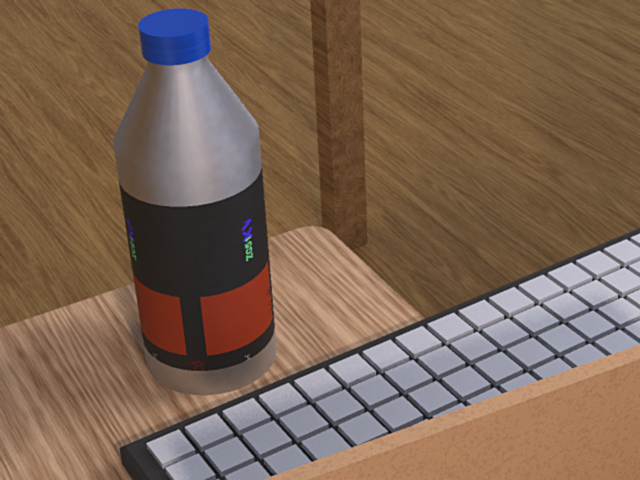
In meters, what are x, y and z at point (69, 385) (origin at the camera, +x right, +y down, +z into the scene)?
(-0.123, 0.071, 0.635)

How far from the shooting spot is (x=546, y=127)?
247.6 cm

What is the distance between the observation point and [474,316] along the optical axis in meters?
0.638

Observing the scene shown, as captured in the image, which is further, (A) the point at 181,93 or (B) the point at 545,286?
(B) the point at 545,286

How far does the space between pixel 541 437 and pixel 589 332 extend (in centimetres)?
19.3

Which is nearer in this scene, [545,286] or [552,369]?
[552,369]

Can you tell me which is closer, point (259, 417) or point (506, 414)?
point (506, 414)

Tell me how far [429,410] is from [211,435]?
98mm

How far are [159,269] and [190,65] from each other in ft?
0.316

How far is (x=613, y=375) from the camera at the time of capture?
1.445 feet

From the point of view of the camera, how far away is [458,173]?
2.346 metres

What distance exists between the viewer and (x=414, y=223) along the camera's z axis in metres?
2.212

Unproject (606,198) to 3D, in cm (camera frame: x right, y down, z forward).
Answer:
(49.8, -7.2, 225.1)

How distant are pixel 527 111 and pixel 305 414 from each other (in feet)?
6.632

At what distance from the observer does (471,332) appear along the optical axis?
2.070 ft

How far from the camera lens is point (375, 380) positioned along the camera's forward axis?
0.601m

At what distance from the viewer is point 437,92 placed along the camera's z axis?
8.597 feet
